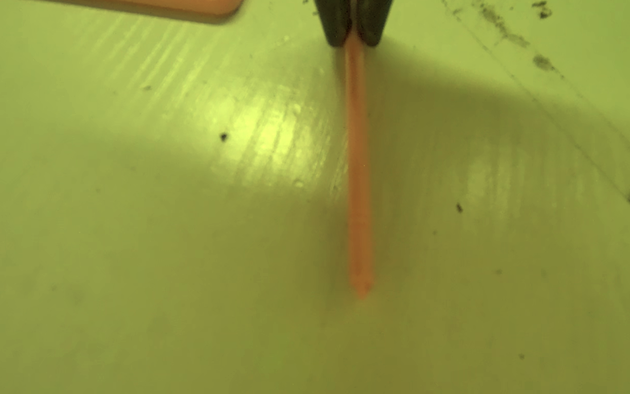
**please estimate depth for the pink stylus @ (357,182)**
Approximately 0.081 meters.

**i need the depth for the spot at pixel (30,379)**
The camera is 0.070 meters from the spot at pixel (30,379).

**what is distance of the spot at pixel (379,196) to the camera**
Approximately 0.079 meters.

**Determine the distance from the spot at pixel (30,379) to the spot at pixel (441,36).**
0.123 meters or so.

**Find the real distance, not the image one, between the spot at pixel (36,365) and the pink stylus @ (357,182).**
About 0.073 meters, straight-line.

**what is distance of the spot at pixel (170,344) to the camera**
I'd say 0.070 meters.

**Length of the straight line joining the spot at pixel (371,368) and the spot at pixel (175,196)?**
~0.057 meters

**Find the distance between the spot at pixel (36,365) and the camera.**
The depth is 0.071 meters.

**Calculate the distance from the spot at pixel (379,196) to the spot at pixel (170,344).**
Looks like 0.052 meters.

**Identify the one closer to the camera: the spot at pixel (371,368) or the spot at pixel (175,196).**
The spot at pixel (371,368) is the nearer one.

